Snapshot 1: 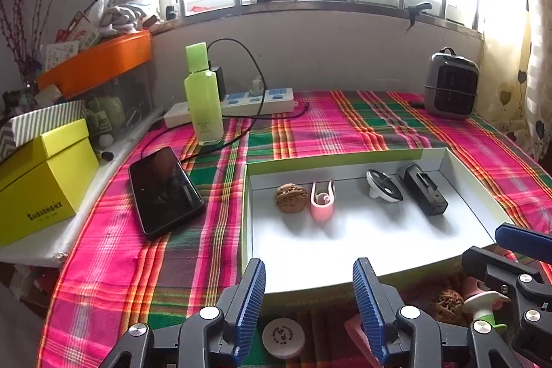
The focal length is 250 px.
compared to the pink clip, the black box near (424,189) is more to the right in this shot.
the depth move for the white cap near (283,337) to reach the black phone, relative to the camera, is farther
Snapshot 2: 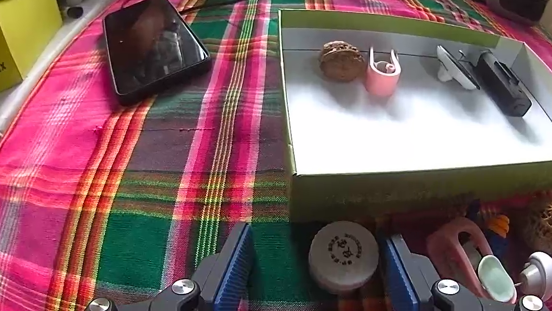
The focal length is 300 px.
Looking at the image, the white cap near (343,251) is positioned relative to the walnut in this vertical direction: down.
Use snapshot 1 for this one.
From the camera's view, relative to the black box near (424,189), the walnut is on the left.
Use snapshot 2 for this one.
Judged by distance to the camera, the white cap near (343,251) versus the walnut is closer.
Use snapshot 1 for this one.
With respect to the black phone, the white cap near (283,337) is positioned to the right in the frame.
